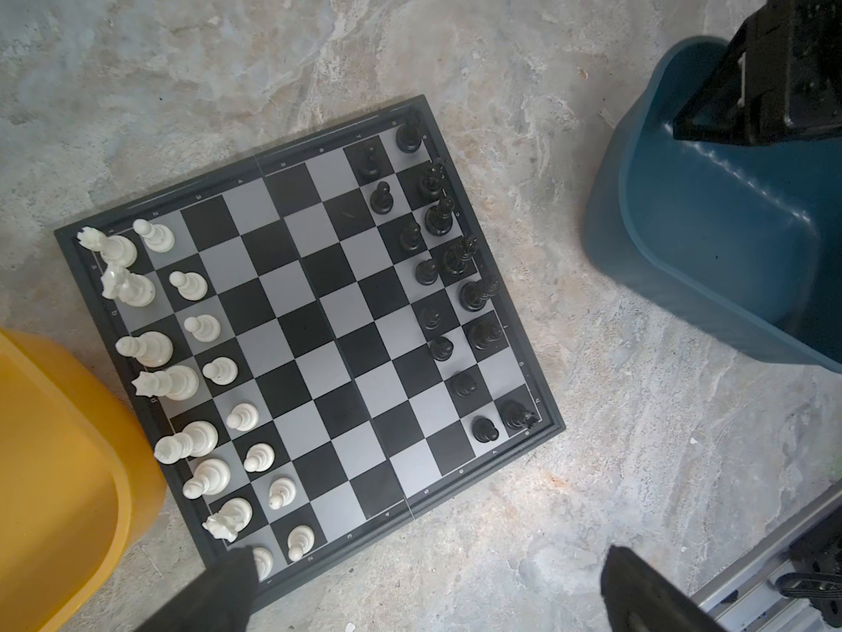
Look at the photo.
Where does the pawn located at (158, 238) sit laterally compared with the fingertips?
a) left: 16 centimeters
b) right: 16 centimeters

a

If you want to line up with the yellow tray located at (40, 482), is it a left or a right move?
a) left
b) right

a

Would you say the board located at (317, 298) is less than 29 centimeters from the gripper's fingertips?
a) No
b) Yes

b

Forward distance along the gripper's pointing direction, fingertips to the pawn located at (158, 238)?
a) 48 centimeters
b) 81 centimeters
c) 17 centimeters
d) 29 centimeters

c

